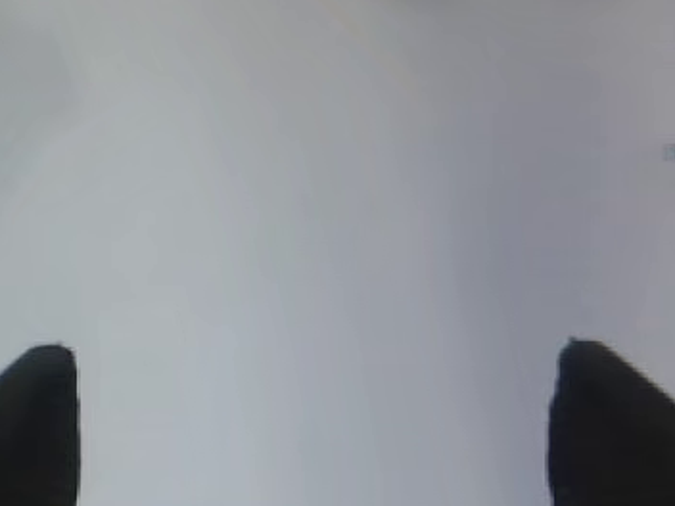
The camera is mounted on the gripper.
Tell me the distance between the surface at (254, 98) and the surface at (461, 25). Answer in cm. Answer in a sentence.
In the real scene, the surface at (254, 98) and the surface at (461, 25) are separated by 7.1 centimetres, point to point.

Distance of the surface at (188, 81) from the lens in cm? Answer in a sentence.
The surface at (188, 81) is at a depth of 30.1 centimetres.

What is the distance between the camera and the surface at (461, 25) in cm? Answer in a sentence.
From where the picture was taken, the surface at (461, 25) is about 30.2 centimetres away.

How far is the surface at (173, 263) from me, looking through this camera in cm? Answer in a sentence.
As far as I can tell, the surface at (173, 263) is 30.7 centimetres from the camera.

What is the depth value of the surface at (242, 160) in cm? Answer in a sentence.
In camera coordinates, the surface at (242, 160) has a depth of 30.4 centimetres.

